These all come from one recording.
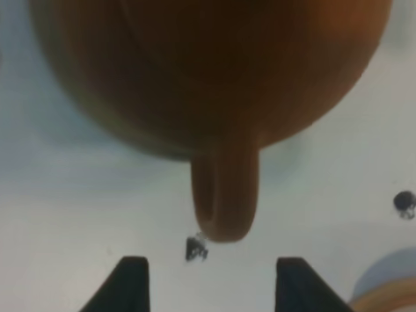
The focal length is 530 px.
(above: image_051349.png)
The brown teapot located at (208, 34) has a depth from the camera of 11 centimeters.
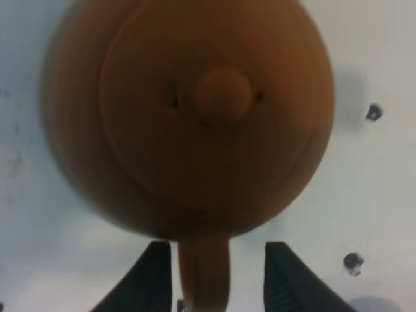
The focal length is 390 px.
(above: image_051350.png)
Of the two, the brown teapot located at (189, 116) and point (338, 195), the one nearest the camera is the brown teapot located at (189, 116).
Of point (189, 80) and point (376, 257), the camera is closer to point (189, 80).
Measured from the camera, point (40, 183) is 15 centimeters away.
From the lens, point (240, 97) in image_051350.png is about 11 centimeters away.
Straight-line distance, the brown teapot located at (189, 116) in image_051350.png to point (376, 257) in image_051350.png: 13 centimeters.
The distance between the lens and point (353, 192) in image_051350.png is 18 centimeters.
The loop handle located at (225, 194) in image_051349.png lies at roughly 13 centimeters from the camera.
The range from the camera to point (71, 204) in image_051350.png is 16 centimeters.
